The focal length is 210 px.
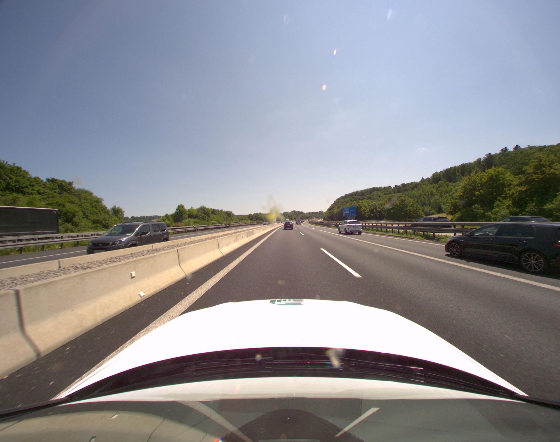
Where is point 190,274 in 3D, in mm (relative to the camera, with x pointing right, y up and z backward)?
(-2736, -1589, -6110)

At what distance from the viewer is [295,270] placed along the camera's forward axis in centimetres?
650

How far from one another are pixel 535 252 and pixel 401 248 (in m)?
5.56

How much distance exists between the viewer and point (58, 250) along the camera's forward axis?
50.9 ft

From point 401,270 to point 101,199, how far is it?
2568 inches

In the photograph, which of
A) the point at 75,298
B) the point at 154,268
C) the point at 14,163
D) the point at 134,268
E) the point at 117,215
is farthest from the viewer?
the point at 117,215

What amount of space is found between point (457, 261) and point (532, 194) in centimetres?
2998

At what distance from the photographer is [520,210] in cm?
2576

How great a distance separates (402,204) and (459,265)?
58.2 m

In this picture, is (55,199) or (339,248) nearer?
(339,248)

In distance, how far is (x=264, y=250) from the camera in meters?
11.5

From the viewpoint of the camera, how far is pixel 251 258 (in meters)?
8.87

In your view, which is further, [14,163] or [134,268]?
[14,163]

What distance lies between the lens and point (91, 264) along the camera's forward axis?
535 cm

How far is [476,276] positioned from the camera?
18.4 feet

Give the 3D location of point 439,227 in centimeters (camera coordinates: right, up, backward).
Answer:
(1256, -63, -1691)

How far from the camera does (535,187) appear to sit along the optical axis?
81.6 ft

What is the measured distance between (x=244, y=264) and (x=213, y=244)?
81.6 inches

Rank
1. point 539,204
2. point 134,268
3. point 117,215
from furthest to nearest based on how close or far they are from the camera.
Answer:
1. point 117,215
2. point 539,204
3. point 134,268

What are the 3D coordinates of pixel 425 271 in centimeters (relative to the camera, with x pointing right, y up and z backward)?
(411, -149, -608)

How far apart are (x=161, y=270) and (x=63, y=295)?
220cm

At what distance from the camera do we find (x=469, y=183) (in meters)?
34.7

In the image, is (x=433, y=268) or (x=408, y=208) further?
(x=408, y=208)
